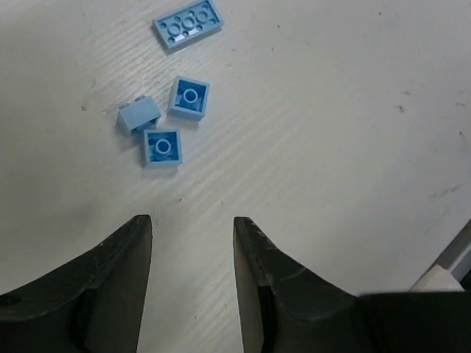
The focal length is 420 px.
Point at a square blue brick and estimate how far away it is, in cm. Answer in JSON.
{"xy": [139, 115], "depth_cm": 17.8}
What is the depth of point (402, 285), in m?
0.217
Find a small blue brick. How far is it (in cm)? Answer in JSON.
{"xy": [184, 26], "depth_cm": 19.9}
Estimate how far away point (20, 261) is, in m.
0.173
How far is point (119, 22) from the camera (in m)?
0.195
